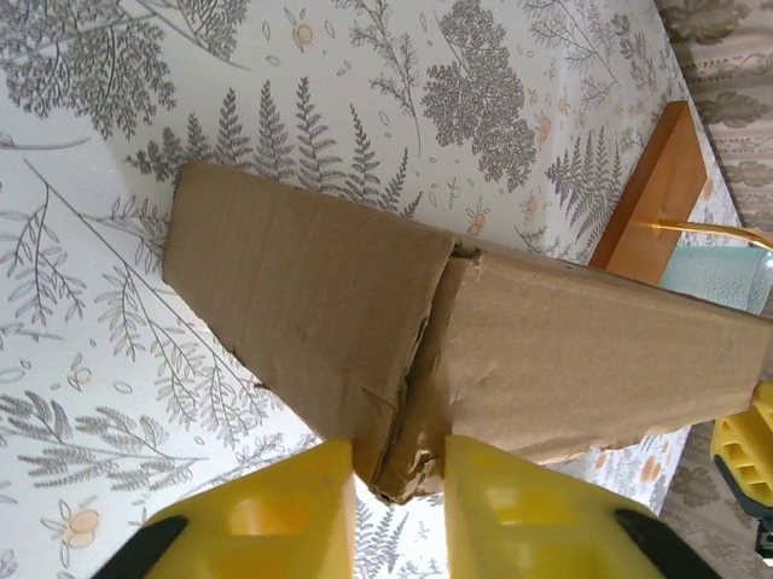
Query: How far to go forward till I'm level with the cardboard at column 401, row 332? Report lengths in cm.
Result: 1 centimetre.
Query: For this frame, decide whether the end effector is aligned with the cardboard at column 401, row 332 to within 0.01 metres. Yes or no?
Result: No.
